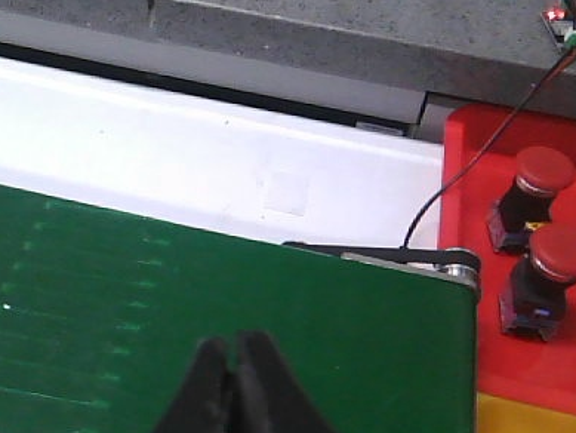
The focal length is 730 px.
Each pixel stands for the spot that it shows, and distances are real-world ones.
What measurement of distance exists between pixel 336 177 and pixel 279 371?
468 millimetres

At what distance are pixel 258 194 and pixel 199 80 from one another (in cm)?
12.8

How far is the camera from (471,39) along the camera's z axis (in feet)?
1.77

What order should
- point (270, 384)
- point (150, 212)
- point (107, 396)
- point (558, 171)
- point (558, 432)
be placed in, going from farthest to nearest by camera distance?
point (150, 212) > point (558, 171) > point (558, 432) > point (107, 396) > point (270, 384)

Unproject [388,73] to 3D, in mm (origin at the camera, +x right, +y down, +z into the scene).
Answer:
(75, -107, 551)

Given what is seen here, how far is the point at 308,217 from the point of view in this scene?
0.54 meters

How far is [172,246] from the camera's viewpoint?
41.6 centimetres

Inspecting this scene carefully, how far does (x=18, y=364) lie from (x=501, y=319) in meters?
0.30

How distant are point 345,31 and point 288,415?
1.547ft

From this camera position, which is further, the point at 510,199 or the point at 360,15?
the point at 360,15

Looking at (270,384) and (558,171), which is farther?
(558,171)

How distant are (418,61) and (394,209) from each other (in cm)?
10.9

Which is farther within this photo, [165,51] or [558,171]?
[165,51]

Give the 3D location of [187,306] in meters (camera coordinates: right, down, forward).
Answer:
(-0.054, 0.048, 0.392)

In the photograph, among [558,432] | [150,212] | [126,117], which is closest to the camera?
[558,432]

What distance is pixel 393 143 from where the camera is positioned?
597mm

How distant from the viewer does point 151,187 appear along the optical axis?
1.767 feet

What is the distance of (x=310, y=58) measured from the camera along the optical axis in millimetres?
553

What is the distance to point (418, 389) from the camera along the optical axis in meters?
0.38

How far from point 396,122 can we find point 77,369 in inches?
13.68

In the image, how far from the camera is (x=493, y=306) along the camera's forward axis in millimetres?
497

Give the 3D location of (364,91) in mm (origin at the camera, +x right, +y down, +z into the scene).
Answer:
(61, -100, 585)

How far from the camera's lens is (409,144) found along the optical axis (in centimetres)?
59.8
